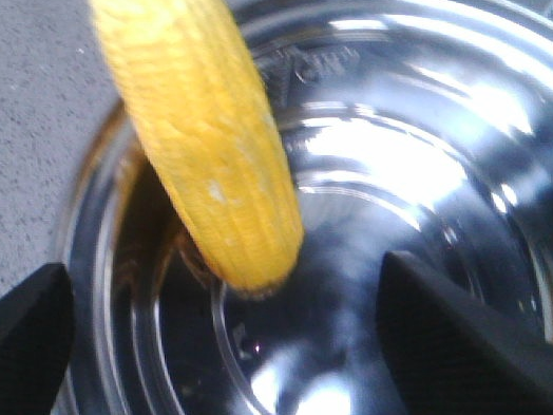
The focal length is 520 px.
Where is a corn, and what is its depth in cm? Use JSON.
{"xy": [186, 76], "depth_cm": 14.7}
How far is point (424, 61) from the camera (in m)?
0.21
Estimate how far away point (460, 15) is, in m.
0.20
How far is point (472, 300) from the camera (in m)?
0.09
